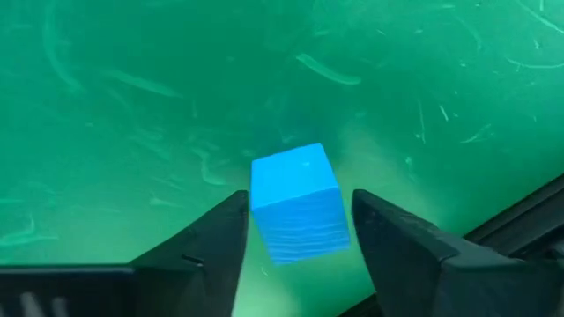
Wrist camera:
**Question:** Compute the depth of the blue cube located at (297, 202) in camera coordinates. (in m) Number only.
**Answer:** 0.099

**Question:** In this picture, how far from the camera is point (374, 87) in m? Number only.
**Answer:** 0.108

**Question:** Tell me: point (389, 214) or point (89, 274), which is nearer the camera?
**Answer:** point (89, 274)

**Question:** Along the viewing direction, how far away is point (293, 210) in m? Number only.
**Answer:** 0.100

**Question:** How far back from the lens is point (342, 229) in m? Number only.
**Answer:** 0.105

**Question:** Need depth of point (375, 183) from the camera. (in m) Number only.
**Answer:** 0.130

